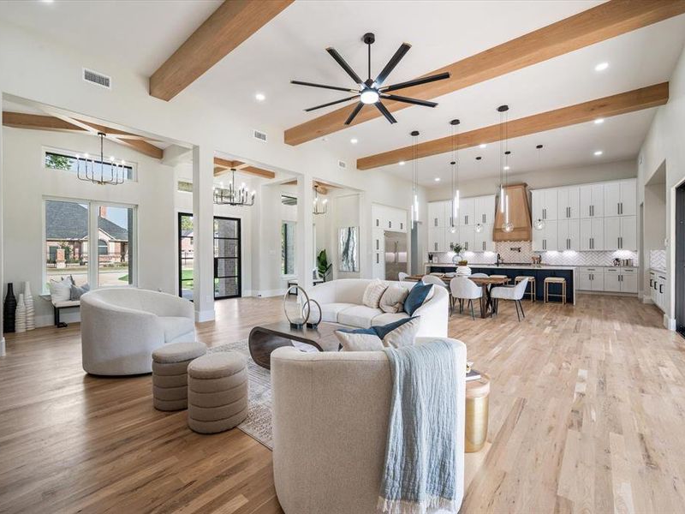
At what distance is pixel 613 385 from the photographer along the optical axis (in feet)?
9.52

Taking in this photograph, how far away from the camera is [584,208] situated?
28.5ft

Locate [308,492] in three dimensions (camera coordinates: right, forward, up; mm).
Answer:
(-143, 1366, -1002)

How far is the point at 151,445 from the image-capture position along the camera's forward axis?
2.05 m

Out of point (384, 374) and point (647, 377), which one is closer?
point (384, 374)

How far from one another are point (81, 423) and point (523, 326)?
566 cm

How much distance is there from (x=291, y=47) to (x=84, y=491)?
4.48 m

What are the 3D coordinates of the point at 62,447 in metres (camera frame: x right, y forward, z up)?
(-1.77, 2.04, -1.20)

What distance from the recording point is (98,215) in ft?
20.2

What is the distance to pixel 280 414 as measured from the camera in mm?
1420

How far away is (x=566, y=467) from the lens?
1.82m

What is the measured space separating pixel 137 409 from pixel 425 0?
14.8ft

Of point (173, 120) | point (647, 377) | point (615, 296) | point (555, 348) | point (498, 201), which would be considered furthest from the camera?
point (498, 201)

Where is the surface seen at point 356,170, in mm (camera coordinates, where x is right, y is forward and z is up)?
(393, 8731, 2370)

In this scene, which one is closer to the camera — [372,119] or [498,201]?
[372,119]

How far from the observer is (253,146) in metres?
6.22

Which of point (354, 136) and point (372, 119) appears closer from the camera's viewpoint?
point (372, 119)

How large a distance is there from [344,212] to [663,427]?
817 cm

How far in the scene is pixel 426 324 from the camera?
2.99 metres

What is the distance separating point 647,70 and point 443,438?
5870 millimetres

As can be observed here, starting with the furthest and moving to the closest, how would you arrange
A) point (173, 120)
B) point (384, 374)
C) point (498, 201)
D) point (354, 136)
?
point (498, 201)
point (354, 136)
point (173, 120)
point (384, 374)

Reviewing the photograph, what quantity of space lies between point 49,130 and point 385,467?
7227 millimetres

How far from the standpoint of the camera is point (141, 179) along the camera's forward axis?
6.69 meters
